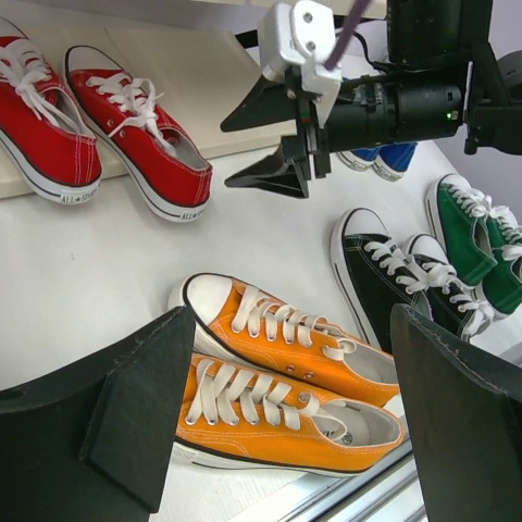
To drop the black shoe located at x=375, y=280 out of the shot soonest, which way should the camera pan, left or right?
Left
For the orange shoe located at x=247, y=418 and the black shoe located at x=375, y=280 to be equally far from the camera by moving only the black shoe located at x=375, y=280, should the black shoe located at x=375, y=280 go away from the camera or toward the camera?
Toward the camera
Which has less clearance from the photo's top edge, the red shoe located at x=1, y=75 or the orange shoe located at x=247, y=418?
The red shoe
To bring the camera into contact with one of the black shoe located at x=375, y=280 or the orange shoe located at x=247, y=418, which needs more travel?
The black shoe
Suppose an object were set at the exact midpoint of the black shoe located at x=375, y=280 and the orange shoe located at x=247, y=418. Would it show up left of the black shoe located at x=375, y=280 in the image?
Yes
In the camera image, does the red shoe located at x=1, y=75 fail to be on the gripper's right?
Yes
